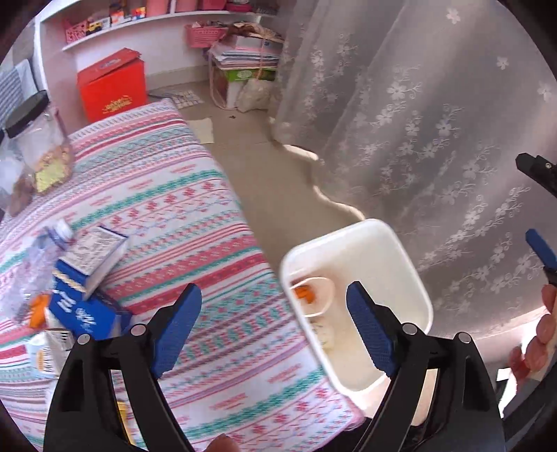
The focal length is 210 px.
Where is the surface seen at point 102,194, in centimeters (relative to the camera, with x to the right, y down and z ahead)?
(-26.6, -5.5, 25.1)

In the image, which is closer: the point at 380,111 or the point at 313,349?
the point at 313,349

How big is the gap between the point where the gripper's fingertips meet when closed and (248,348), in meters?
0.130

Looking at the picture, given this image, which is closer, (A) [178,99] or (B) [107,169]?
(B) [107,169]

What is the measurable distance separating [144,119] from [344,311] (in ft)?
2.081

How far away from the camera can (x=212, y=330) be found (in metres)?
0.214

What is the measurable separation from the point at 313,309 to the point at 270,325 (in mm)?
269

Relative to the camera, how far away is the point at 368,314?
8.1cm

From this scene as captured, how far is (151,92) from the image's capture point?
816 millimetres

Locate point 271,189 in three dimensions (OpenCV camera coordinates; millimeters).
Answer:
(-10, -130, 671)

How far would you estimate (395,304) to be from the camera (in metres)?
0.346

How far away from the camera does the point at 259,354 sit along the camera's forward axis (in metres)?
0.211

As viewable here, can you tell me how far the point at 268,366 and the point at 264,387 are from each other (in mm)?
26

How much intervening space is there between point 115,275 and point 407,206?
59.1 centimetres

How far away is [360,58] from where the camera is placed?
0.415m

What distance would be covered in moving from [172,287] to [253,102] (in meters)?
0.844

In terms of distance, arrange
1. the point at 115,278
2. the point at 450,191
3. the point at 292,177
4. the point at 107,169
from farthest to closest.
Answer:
the point at 292,177
the point at 450,191
the point at 107,169
the point at 115,278

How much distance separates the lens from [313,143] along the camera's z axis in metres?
0.718

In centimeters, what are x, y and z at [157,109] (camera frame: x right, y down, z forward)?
(-25.5, -26.4, 36.3)

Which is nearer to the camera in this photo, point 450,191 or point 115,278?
point 115,278

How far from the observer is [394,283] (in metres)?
0.345

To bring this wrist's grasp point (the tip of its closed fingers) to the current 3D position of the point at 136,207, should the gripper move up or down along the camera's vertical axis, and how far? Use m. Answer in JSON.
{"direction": "up", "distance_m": 0.068}

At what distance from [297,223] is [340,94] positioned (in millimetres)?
429

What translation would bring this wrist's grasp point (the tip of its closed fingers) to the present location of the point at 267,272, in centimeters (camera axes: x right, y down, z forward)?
(-0.8, 1.7, 13.2)

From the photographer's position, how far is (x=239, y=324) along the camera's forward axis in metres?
0.223

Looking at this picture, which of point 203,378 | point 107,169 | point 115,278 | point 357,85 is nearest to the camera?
point 203,378

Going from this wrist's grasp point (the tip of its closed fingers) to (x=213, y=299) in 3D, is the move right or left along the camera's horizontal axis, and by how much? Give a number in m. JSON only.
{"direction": "left", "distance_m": 0.069}
